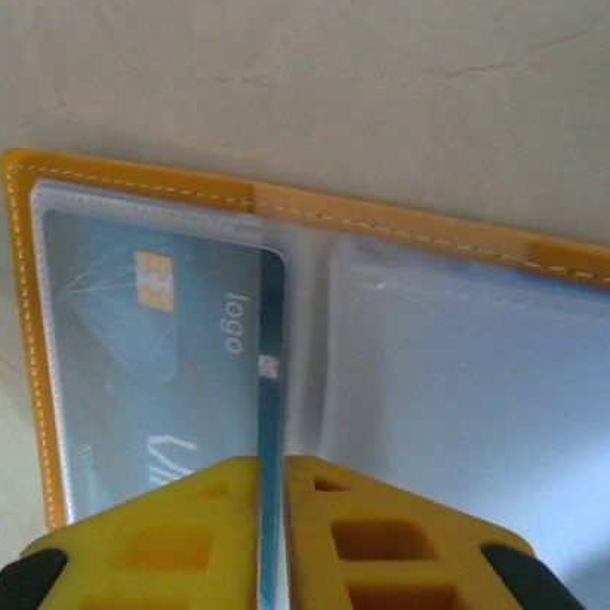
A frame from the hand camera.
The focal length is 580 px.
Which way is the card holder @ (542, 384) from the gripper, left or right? right
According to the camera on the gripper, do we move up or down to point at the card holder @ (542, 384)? up
